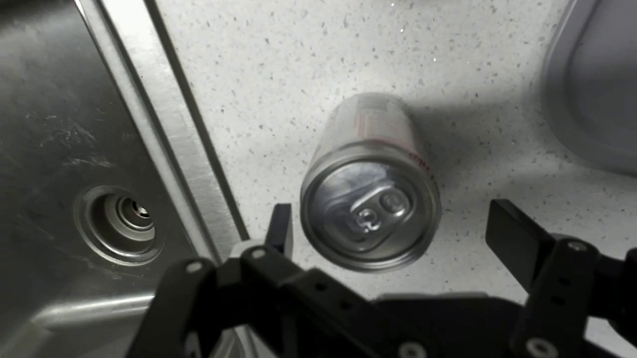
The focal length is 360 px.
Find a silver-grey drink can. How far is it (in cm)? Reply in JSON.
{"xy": [370, 186], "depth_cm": 13.6}
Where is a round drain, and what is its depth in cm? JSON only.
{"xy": [119, 226], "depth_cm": 49.5}
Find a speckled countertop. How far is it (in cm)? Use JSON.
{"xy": [259, 89], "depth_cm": 23.1}
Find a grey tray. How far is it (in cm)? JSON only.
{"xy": [560, 104], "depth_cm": 19.9}
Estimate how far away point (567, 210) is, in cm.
24.2
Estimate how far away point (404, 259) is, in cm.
14.6
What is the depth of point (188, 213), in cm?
27.6
